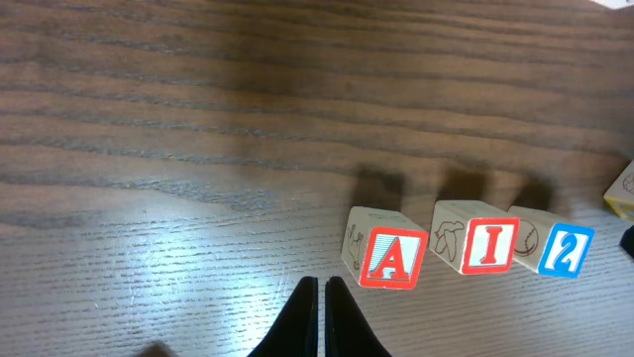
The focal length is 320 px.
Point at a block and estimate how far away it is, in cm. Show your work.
Pixel: (383, 239)
Endpoints: (344, 242), (423, 257)
Span in the image = √((423 − 344)² + (257 − 242)²) = 80 px
Real span ≈ 3.9 cm
Distance = focal length × real span / span in the image = 320 × 3.9 / 80 = 15.6 cm
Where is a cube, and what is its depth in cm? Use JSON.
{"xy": [553, 241], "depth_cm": 16.7}
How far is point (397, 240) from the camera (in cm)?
14.7
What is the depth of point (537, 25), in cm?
17.2
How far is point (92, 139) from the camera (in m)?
0.137
